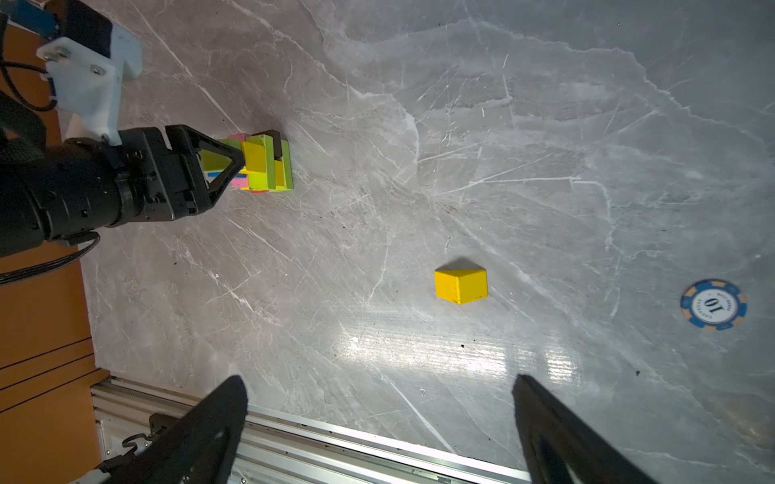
How much lateral travel brings the tool tip in line with the yellow cube at (461, 286), in metres? Leave out the unit. Use signs: + is right. -> +0.087
What's the depth of the yellow cube at (461, 286) in this frame, in metres? Leave out the unit. -> 0.277
